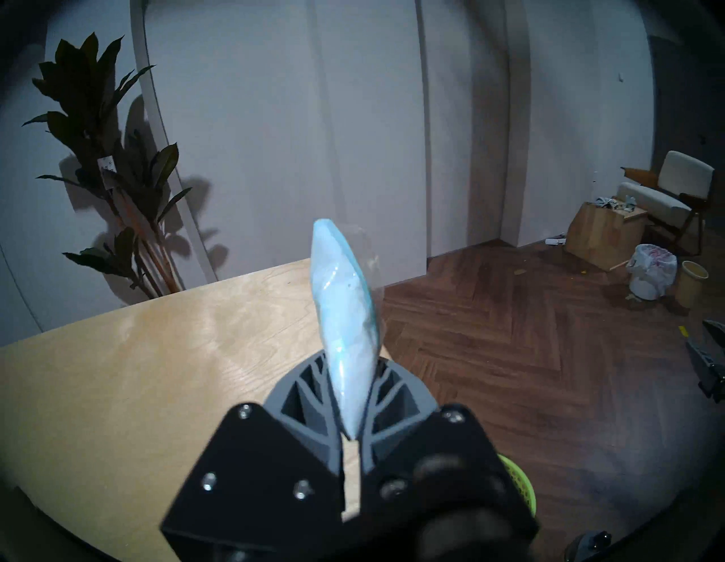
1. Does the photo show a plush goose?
no
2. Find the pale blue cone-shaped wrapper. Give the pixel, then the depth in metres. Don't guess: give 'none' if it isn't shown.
[345, 314], 0.09 m
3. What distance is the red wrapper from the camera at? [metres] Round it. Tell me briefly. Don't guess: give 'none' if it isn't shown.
none
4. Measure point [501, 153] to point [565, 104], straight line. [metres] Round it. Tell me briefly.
It comes to 0.58 m.
